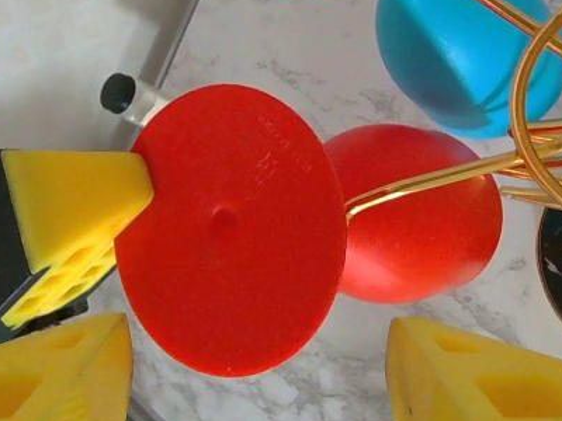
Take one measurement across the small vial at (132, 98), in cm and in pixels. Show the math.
Real size ≈ 4.2 cm
Edges: (124, 117), (141, 82)
Size in pixels = √((141 - 124)² + (117 - 82)²) = 39 px
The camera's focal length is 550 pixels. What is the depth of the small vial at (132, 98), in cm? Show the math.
Distance from the camera = focal length × real size / size in pixels = 550 × 4.2 / 39 = 59.2 cm
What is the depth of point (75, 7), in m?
0.683
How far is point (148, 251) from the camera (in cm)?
15.6
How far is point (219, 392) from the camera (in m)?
0.518
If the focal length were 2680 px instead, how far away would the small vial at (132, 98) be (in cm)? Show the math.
Distance from the camera = focal length × real size / size in pixels = 2680 × 4.2 / 39 = 288.6 cm
